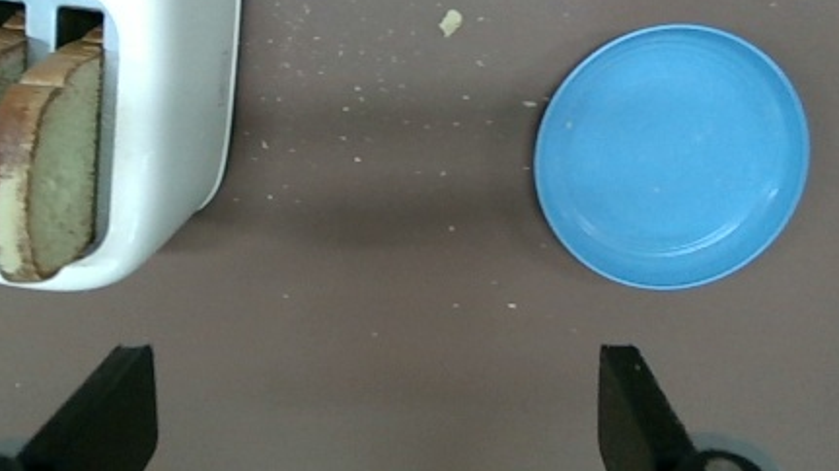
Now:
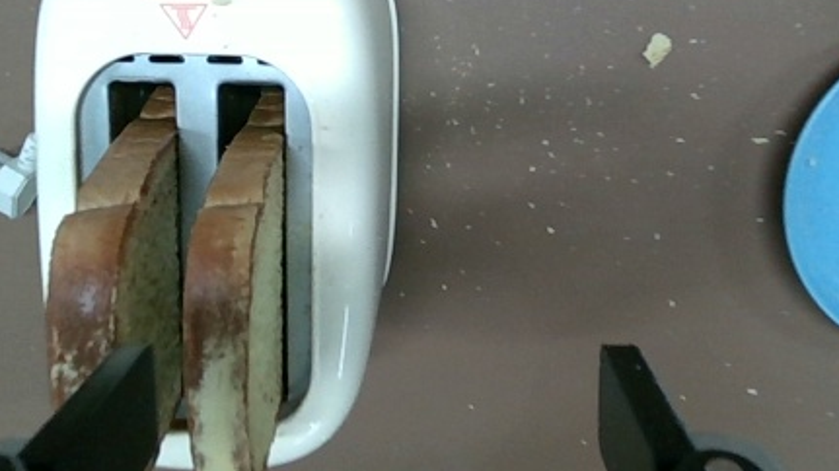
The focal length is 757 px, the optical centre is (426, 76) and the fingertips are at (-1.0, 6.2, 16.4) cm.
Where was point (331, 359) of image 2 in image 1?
[125, 212]
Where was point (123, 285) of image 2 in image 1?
out of view
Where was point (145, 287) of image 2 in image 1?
out of view
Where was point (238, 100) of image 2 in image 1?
[73, 20]
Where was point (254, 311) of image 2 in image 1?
[44, 156]
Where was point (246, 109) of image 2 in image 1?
[83, 29]
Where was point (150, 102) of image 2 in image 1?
[13, 17]
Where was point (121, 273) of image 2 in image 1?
out of view
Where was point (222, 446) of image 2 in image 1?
[10, 240]
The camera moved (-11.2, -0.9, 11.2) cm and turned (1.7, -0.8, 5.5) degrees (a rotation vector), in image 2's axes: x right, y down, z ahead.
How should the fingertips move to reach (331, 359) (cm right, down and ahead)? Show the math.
Same point in image 1: (125, 212)
Lens distortion: small
Without the rotation = (125, 212) rotated by (-1.7, 0.8, -5.5) degrees = (151, 262)
Disparity in x = 151 − 331 = -180 px
Pixels from centre = 151 − 426 = -275 px
Depth = (focal length × move right − pixels from centre × move ahead) / disparity = (757 × (-11.2) − (-275) × 11.2) / (-180) = (-8478.4 − (-3080)) / (-180) = -5398.4 / (-180) = 30.0 cm
Right of the camera = (x − centre x) × depth / focal length = (331 − 426) × 30.0 / 757 = -3.8 cm
Down from the camera = (y − centre y) × depth / focal length = (359 − 76) × 30.0 / 757 = 11.2 cm
From the fingertips = (right, down, depth) − fingertips = (-3.8, 11.2, 30.0) − (-1.0, 6.2, 16.4) = (-2.8, 5.0, 13.6) cm
Between the fingers? no
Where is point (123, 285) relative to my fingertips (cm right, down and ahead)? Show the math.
Same point in image 1: out of view, so can't triangulate
Depth ≈ 22.4 cm
Right of the camera = (x − centre x) × depth / focal length = (123 − 426) × 22.4 / 757 = -9.0 cm
Down from the camera = (y − centre y) × depth / focal length = (285 − 76) × 22.4 / 757 = 6.2 cm
From the fingertips = (right, down, depth) − fingertips = (-9.0, 6.2, 22.4) − (-1.0, 6.2, 16.4) = (-8.0, 0.0, 6.0) cm
Between the fingers? no
